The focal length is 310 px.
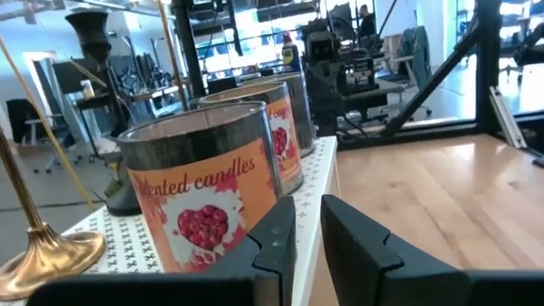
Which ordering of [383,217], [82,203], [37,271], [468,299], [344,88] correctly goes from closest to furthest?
[468,299] < [37,271] < [383,217] < [344,88] < [82,203]

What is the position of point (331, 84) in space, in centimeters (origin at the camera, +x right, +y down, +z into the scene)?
(10.7, -12.3, 54.5)

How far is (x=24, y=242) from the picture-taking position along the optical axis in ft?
7.715

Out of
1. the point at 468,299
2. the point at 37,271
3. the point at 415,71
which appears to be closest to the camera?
the point at 468,299

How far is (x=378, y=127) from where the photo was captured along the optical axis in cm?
80.5

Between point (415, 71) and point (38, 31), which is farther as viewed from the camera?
point (38, 31)

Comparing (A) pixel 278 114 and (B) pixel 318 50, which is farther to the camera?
(B) pixel 318 50

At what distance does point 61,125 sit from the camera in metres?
3.904

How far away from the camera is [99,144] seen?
13.857 ft

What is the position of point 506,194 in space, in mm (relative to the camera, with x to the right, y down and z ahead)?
(344, 61, 437)

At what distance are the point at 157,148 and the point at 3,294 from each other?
15.8cm

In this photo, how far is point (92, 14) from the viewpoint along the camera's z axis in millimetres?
238

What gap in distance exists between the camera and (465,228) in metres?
0.379

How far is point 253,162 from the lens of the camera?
135 mm

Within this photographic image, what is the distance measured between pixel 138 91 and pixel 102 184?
6.241 ft

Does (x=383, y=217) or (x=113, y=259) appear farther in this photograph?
(x=383, y=217)

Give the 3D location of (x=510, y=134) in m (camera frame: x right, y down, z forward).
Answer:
(0.487, -0.039, 0.608)

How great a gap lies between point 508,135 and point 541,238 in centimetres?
35.4

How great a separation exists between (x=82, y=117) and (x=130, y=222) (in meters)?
4.278

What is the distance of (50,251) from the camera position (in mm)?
205

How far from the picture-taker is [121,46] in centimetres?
462.9

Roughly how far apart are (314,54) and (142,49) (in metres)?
4.975

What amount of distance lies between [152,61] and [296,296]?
5314 mm
